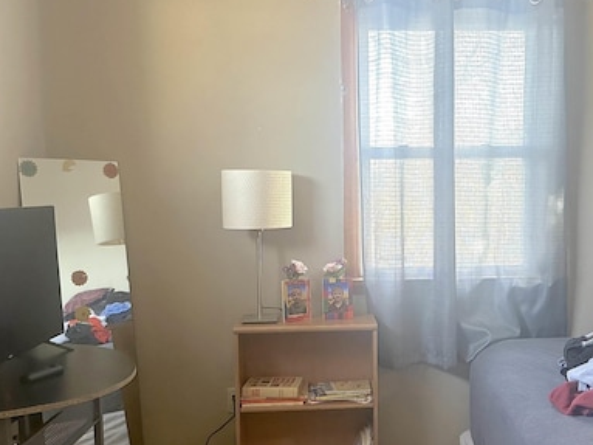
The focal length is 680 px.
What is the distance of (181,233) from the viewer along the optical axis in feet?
9.51

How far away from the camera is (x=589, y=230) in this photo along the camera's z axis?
2.86 m

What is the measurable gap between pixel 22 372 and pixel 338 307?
1193mm

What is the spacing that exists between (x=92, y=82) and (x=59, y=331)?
108cm

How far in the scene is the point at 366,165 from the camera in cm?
276

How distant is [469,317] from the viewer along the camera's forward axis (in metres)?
2.82

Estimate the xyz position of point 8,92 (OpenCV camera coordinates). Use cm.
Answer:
(-103, -46, 261)

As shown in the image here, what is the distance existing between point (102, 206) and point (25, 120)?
426 millimetres

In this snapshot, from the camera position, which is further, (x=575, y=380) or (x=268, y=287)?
(x=268, y=287)

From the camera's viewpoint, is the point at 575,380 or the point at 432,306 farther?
the point at 432,306

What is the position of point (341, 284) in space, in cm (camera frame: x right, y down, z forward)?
(18, 25, 274)

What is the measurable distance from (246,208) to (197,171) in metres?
0.38

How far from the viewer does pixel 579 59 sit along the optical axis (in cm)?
282

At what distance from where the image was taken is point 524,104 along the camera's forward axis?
9.04 ft

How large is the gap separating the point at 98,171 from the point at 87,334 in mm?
640

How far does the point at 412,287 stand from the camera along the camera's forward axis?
2.82 m

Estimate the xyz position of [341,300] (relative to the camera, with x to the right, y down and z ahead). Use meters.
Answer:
(0.18, 0.31, 2.74)

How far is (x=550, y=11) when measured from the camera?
107 inches

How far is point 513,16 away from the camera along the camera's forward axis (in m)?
2.75

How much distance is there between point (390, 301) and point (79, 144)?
55.9 inches
